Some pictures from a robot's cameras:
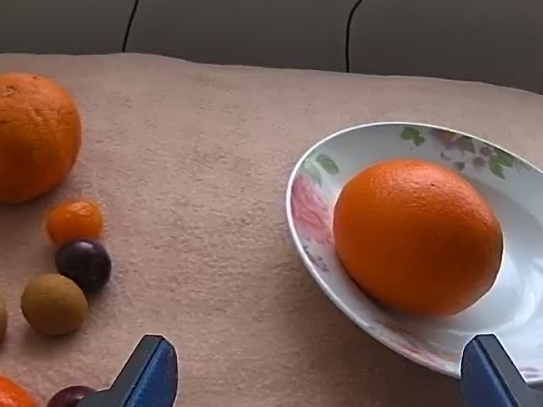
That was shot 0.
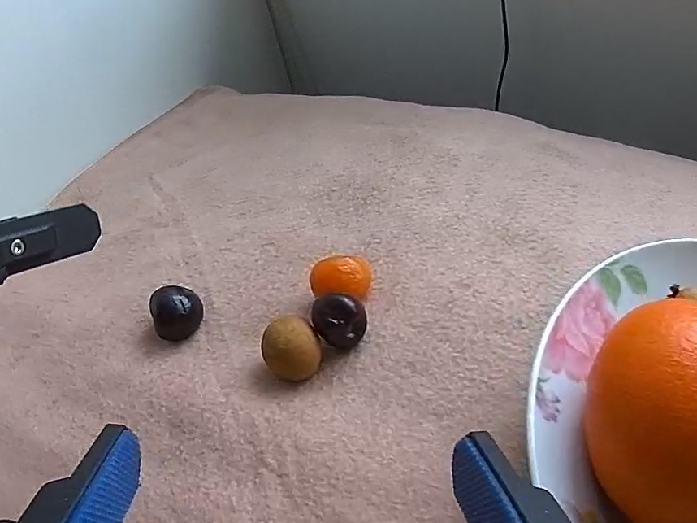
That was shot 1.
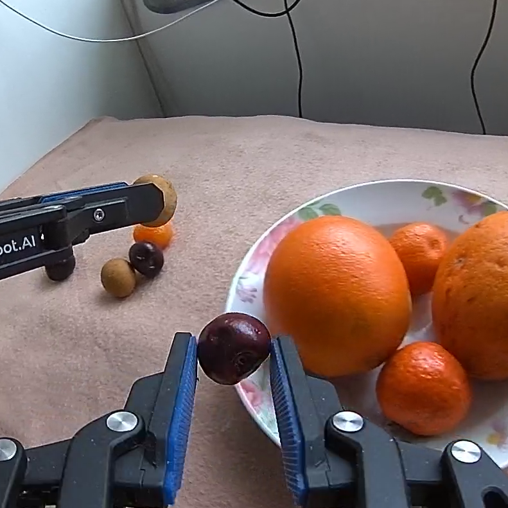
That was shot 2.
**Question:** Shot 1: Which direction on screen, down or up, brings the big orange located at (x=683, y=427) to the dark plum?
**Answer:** up

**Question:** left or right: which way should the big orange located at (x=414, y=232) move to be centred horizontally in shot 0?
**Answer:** left

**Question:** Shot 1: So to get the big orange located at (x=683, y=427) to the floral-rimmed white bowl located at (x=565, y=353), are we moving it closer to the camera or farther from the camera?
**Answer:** farther

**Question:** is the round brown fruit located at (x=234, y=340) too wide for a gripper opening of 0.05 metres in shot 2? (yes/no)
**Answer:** no

